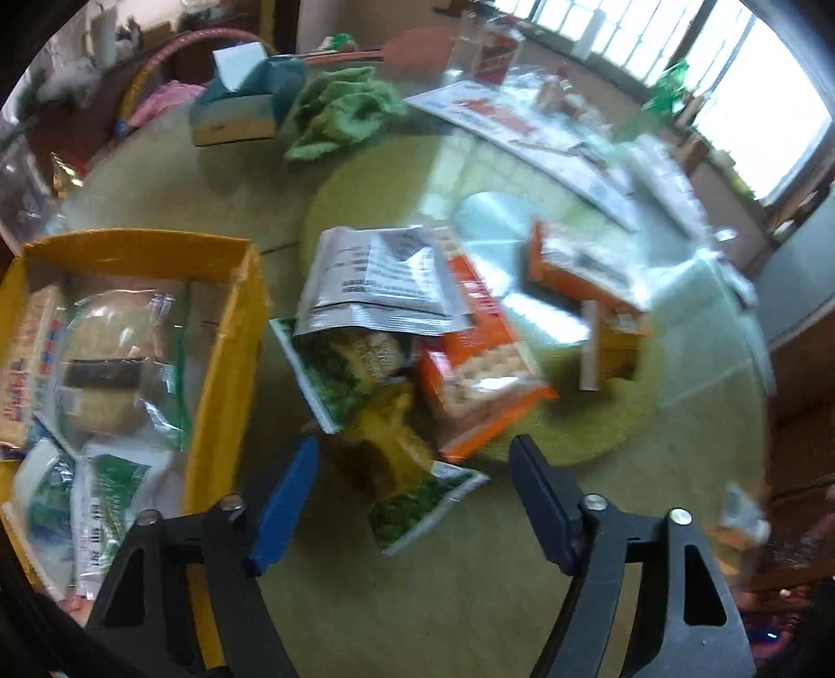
Where the silver packet at (375, 278) currently is, that's where the green cloth at (343, 107) should go; what's the move in the camera's left/right, up/down and forward/back directions?
=> 4.3 centimetres to the right; 17.6 centimetres down; 7.8 centimetres back
Could you check if the green cloth at (343, 107) is to the left or right of the orange cracker packet at (479, 377) in this image?
=> left
Does the orange cracker packet at (479, 377) need to move down or up in the image so that it reaches the green cloth at (343, 107)?
=> up
